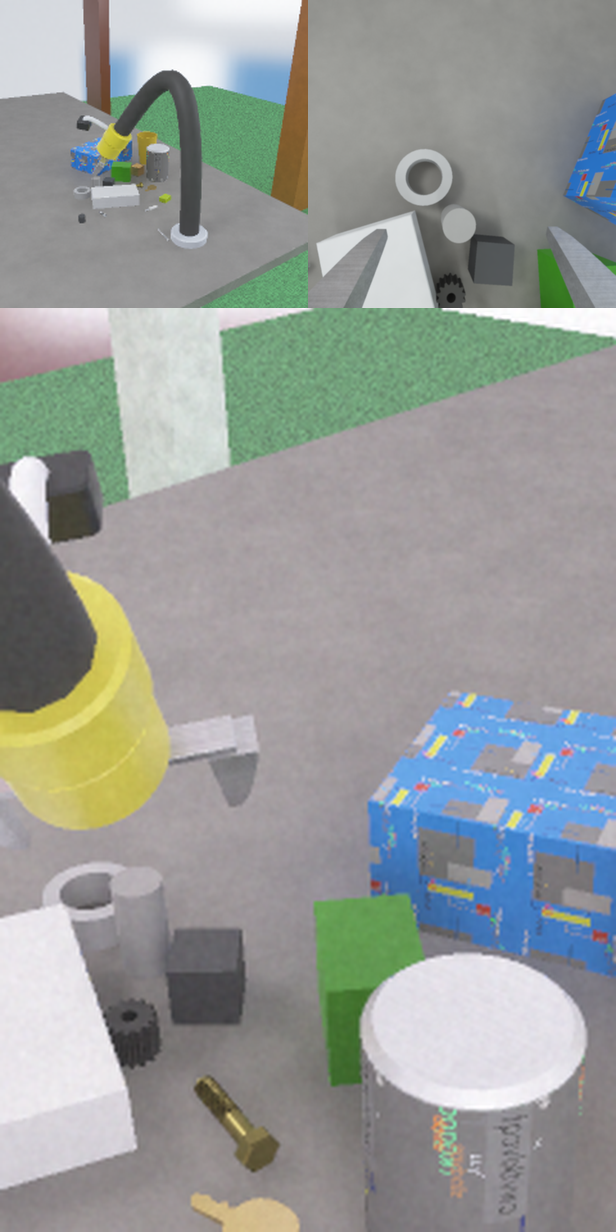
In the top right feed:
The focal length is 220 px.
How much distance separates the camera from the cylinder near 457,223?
159 millimeters
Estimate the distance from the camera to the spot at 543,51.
248 millimeters
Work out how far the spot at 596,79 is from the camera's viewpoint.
251 millimeters
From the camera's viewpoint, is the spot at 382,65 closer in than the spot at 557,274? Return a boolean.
false
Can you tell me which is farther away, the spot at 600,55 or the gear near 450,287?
the spot at 600,55
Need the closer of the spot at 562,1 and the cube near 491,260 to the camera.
the cube near 491,260
